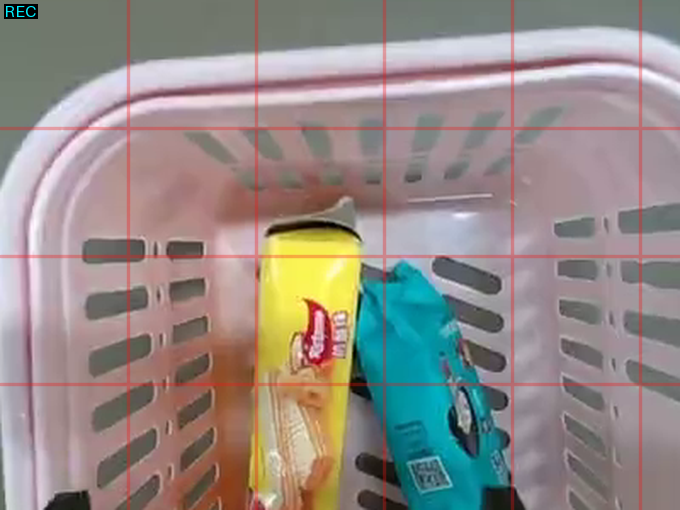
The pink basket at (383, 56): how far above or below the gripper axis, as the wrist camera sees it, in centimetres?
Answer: 10.3 cm up.
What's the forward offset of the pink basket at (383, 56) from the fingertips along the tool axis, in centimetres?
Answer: Approximately 1.5 cm.
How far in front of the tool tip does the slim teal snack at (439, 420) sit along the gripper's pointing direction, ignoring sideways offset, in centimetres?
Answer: Approximately 10.5 cm.
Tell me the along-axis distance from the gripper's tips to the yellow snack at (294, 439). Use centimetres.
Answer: Approximately 6.1 cm.
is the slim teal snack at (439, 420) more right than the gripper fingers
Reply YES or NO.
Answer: YES.
